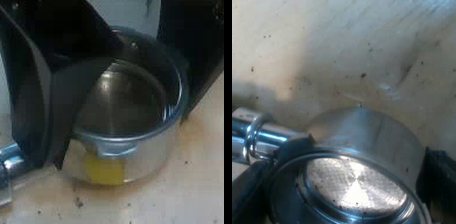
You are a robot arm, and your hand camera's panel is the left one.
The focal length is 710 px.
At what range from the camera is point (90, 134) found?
0.262 m

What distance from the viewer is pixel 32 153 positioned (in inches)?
10.84

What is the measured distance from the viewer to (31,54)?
234 mm

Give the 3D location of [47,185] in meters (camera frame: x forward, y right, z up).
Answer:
(0.297, -0.026, -0.031)

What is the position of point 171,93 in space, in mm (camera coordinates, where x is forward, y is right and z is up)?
(287, 24, 7)

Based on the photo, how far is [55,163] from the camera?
28.0 centimetres

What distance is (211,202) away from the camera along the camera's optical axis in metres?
0.294

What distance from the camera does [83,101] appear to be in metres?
0.242

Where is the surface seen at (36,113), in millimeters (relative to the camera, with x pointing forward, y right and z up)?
(252, -26, -1)

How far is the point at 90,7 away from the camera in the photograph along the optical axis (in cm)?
22.9

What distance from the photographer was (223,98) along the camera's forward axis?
321 millimetres

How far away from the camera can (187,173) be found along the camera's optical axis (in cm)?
30.1
